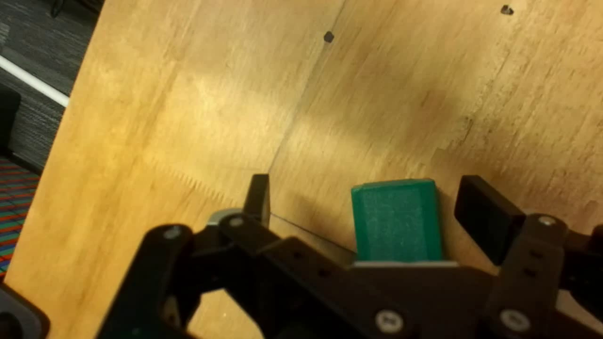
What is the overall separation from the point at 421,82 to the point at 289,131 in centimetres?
7.8

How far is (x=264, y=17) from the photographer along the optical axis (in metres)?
0.209

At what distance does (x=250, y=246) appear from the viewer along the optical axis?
9.9 centimetres

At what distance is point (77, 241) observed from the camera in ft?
0.786

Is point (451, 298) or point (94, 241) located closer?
point (451, 298)

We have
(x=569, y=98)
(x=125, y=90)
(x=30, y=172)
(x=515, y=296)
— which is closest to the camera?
(x=515, y=296)

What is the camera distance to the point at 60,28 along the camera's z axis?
1176 millimetres

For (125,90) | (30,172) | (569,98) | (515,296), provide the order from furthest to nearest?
(30,172), (125,90), (569,98), (515,296)

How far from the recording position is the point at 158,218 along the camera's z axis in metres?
0.225

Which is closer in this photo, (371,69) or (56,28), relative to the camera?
(371,69)

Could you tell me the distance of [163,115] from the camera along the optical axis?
0.737ft

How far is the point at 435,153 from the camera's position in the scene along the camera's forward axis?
0.186 meters

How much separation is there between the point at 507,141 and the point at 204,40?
0.185 metres

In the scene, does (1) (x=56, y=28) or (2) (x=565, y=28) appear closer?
(2) (x=565, y=28)

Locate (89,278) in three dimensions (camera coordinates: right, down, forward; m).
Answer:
(-0.147, 0.074, 0.238)

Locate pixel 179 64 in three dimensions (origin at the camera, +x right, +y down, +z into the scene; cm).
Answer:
(-7.9, -6.8, 22.2)

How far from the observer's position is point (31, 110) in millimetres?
1206

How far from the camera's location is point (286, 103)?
8.10 inches

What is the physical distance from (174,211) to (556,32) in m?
0.236

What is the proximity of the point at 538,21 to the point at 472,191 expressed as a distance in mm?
100

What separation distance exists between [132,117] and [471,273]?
0.219m

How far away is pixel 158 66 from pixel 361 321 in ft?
0.702

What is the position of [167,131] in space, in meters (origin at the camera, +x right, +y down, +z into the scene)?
(-0.087, -0.025, 0.224)
